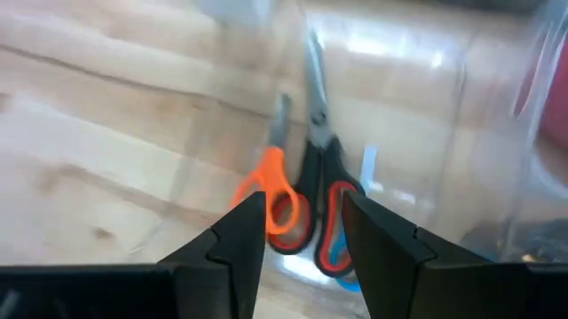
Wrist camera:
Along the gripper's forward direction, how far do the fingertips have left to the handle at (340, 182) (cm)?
around 10.3 centimetres
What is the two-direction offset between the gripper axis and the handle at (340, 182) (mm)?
32 millimetres right, 38 millimetres down
